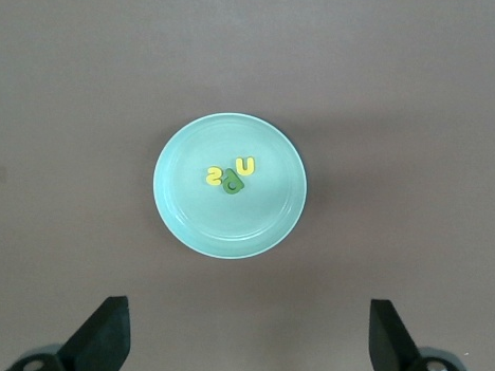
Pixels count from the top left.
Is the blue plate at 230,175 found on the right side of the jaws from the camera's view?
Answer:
no
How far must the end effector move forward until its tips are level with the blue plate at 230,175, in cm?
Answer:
38.9
